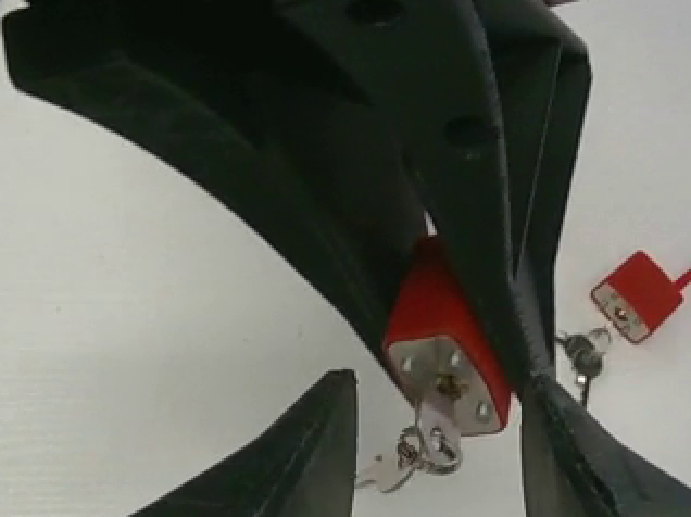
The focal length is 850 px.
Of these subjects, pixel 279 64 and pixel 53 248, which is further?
pixel 53 248

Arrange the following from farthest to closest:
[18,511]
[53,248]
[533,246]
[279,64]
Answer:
1. [53,248]
2. [18,511]
3. [533,246]
4. [279,64]

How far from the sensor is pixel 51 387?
0.331 meters

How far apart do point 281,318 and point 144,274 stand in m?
0.058

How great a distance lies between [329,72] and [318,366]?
205mm

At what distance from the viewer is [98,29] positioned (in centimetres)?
11.9

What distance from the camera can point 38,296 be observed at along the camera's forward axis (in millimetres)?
346

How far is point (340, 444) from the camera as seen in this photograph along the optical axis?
0.121 meters

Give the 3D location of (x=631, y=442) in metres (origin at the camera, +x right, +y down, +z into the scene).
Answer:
(0.128, 0.082, 0.367)

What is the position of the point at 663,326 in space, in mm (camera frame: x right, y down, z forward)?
(155, 33, 400)

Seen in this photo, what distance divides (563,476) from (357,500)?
0.833 ft

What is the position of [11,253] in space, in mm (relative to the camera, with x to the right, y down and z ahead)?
(-131, -2, 353)

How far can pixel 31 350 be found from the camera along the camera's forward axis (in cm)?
33.6

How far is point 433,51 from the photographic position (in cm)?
11.4

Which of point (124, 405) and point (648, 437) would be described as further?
point (648, 437)

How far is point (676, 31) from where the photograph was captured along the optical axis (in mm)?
506

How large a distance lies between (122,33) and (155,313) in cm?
24.4

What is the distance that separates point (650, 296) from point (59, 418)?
10.16 inches

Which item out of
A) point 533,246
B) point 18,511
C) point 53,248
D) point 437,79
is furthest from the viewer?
point 53,248

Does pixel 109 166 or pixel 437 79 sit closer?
pixel 437 79

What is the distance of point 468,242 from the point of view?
0.151 meters

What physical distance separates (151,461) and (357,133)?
0.195 metres

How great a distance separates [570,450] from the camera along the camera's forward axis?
10.1 centimetres
